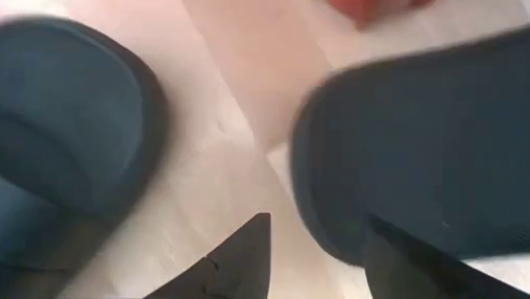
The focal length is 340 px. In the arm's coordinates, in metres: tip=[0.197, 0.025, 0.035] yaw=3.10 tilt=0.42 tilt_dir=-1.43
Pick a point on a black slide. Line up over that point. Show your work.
Black slide: pixel (64, 121)
Spot straight below the gripper: (322, 218)
Gap right in the image: about -0.113 m
Gap up in the image: about 0.041 m
Image right, in the arm's axes = (cos(yaw), sin(yaw)) = (cos(3.10), sin(3.10)) = (-0.999, 0.042)
Image up, in the arm's axes = (-sin(yaw), cos(yaw)) = (-0.042, -0.999)
Move = gap right * image right + gap up * image up = -0.113 * (-0.999, 0.042) + 0.041 * (-0.042, -0.999) = (0.111, -0.046) m
Goal = tip + move = (0.197, 0.025) + (0.111, -0.046) = (0.308, -0.021) m
Length of the move = sqrt(0.111^2 + (-0.046)^2) = 0.120 m
Lined up already (within 0.02 m)? 0.120 >= 0.02, so no
